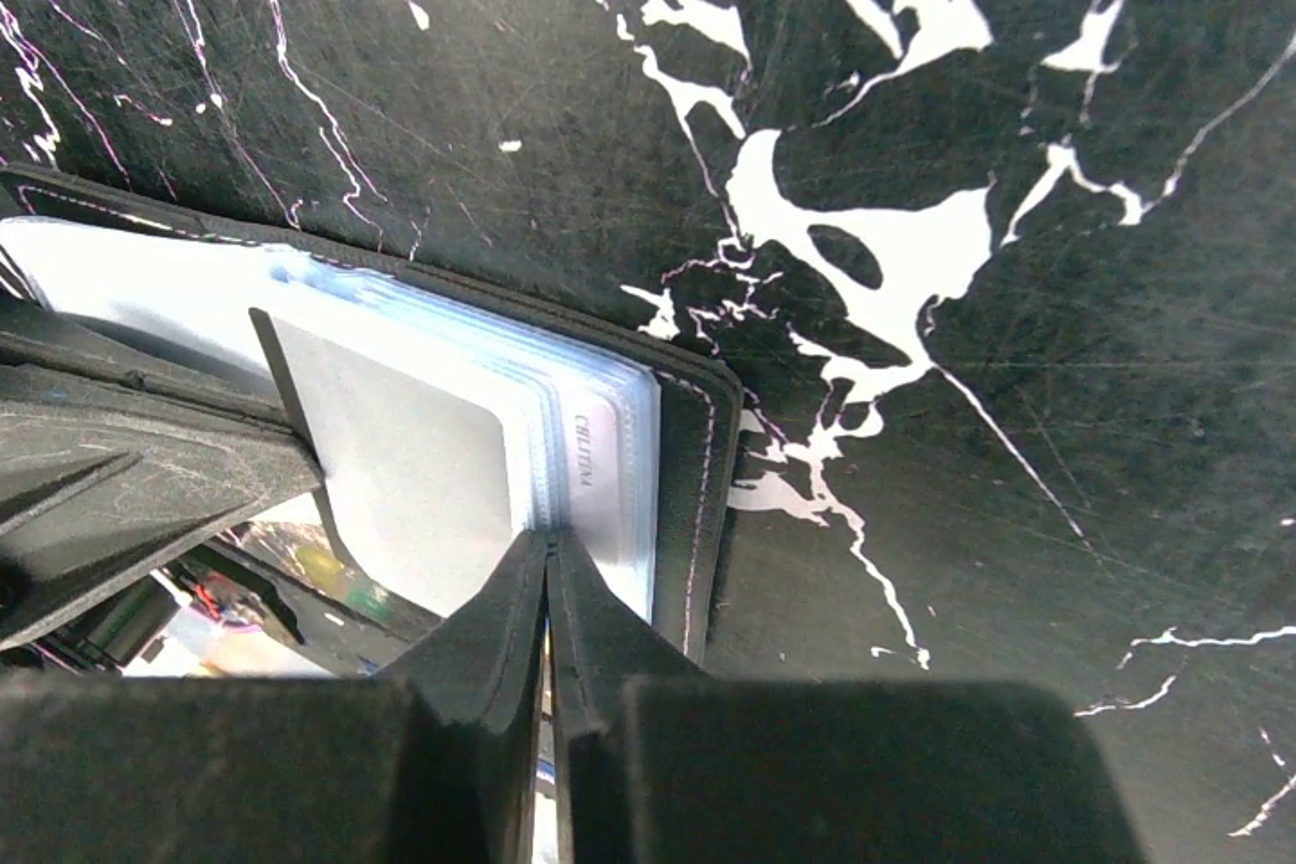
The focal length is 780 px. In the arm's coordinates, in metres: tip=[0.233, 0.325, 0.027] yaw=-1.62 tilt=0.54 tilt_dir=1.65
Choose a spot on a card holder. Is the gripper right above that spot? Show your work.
Card holder: at (699, 386)
Where the gripper would land: (577, 492)
Error right in the picture ≈ 0.019 m
Error up in the picture ≈ 0.046 m
Picture right, in the arm's axes = (cos(yaw), sin(yaw)) = (cos(-1.62), sin(-1.62)) = (-0.049, -0.999)
Picture up, in the arm's axes = (-sin(yaw), cos(yaw)) = (0.999, -0.049)
Move = error right * picture right + error up * picture up = 0.019 * (-0.049, -0.999) + 0.046 * (0.999, -0.049) = (0.045, -0.021) m
New position = tip + move = (0.233, 0.325) + (0.045, -0.021) = (0.278, 0.304) m
Distance to move = sqrt(0.045^2 + (-0.021)^2) = 0.050 m
Lined up (within 0.02 m)? 0.050 >= 0.02, so no
